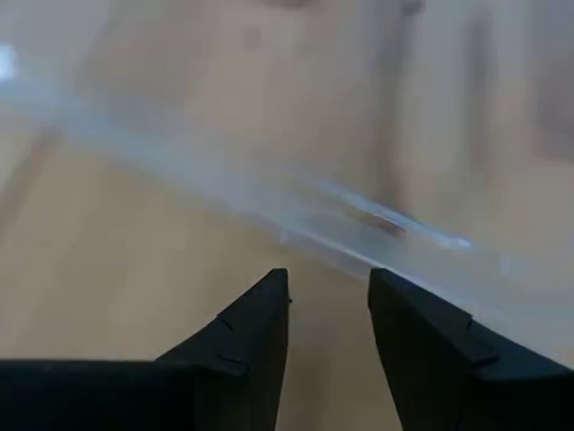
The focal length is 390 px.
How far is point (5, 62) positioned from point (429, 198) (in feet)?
0.57

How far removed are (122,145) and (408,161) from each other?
4.04 inches

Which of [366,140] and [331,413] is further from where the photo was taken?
[366,140]

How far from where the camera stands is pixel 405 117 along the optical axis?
14.6cm

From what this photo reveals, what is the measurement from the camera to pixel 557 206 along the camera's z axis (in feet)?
0.43

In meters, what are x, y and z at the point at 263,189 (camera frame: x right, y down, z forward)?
(-0.008, -0.009, 0.133)

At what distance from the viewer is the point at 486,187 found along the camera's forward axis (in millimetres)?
134

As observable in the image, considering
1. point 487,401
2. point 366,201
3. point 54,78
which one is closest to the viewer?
point 487,401

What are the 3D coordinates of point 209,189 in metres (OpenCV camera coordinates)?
(-0.026, -0.009, 0.132)

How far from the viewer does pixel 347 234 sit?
0.13m

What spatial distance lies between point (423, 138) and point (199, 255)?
0.295ft

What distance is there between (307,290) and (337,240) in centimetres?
1.9

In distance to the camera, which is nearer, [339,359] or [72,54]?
[339,359]

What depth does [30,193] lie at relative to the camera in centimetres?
13.1

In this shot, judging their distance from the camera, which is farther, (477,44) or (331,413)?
(477,44)

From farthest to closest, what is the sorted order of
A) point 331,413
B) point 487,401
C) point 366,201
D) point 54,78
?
point 54,78 → point 366,201 → point 331,413 → point 487,401

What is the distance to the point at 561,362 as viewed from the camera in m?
0.11

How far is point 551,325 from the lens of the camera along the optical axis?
0.12 metres

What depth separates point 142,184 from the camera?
5.22 inches

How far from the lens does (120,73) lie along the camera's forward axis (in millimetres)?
153

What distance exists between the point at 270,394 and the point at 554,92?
155 millimetres

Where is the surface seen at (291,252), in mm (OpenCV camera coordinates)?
(1, 12, 123)

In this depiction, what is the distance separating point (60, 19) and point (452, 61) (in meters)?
0.17
